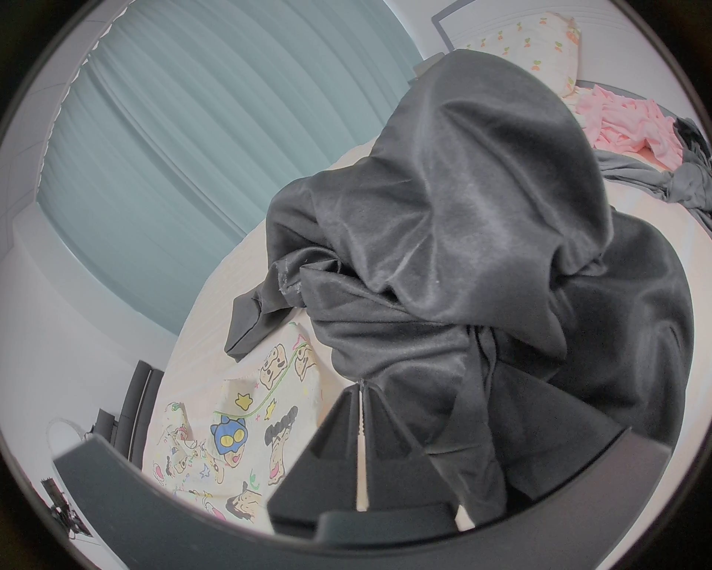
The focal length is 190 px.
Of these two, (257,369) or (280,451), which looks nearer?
(280,451)

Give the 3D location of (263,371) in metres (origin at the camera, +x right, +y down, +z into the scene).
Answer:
(-0.096, 0.089, 0.179)

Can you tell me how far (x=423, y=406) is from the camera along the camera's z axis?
0.080 meters

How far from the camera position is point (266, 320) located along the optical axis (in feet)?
0.664

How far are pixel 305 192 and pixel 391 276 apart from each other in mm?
75

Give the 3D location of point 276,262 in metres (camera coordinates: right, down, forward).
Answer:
(-0.060, -0.017, 0.140)

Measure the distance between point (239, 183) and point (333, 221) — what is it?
1.332 metres

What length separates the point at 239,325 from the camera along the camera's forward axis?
0.761 ft

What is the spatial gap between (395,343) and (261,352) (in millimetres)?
194

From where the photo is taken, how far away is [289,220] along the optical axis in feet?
0.384

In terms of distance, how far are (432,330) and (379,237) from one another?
0.051m

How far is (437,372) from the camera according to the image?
0.266ft

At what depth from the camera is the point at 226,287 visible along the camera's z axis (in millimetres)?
574

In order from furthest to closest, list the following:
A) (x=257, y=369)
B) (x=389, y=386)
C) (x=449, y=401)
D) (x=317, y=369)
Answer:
(x=257, y=369) > (x=317, y=369) > (x=389, y=386) > (x=449, y=401)

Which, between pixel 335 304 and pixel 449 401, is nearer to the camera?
pixel 449 401

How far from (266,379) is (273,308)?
7.2 centimetres

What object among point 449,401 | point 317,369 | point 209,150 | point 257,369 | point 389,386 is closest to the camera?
point 449,401

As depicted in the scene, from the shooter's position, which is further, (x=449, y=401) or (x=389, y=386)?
(x=389, y=386)

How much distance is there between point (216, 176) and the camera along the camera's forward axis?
3.105 ft

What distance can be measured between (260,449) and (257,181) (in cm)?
133.1

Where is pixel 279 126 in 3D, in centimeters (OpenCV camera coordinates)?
(-44.4, -92.4, 87.3)

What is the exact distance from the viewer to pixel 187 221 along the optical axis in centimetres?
105.4

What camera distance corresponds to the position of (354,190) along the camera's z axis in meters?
0.092
